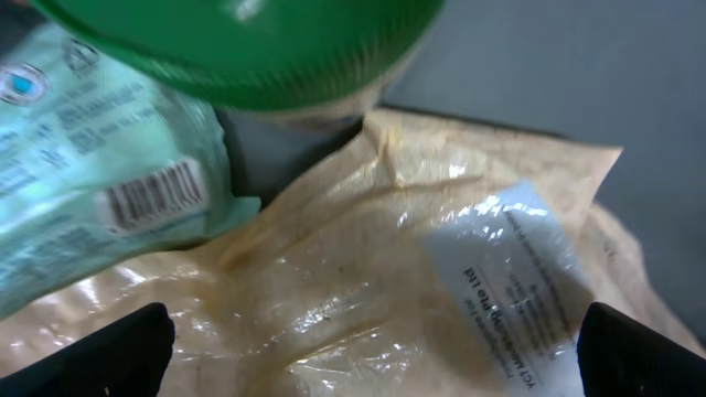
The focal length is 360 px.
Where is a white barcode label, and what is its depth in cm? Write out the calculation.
Position in the image: (162, 196)
Edges: (101, 217), (203, 181)
Size in pixels = √((203 − 101)² + (217 − 181)²) = 108 px
Physical size ≈ 3.0 cm
Distance from the camera = focal length × physical size ÷ size in pixels = 360 × 3.0 ÷ 108 = 10.0 cm
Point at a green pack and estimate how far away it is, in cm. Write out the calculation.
Position in the image: (116, 176)
Edges: (41, 28), (128, 256)
Size in pixels = √((128 − 41)² + (256 − 28)²) = 244 px
Physical size ≈ 7.0 cm
Distance from the camera = focal length × physical size ÷ size in pixels = 360 × 7.0 ÷ 244 = 10.3 cm
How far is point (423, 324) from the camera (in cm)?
10.3
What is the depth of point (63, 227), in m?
0.10
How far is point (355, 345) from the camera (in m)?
0.11
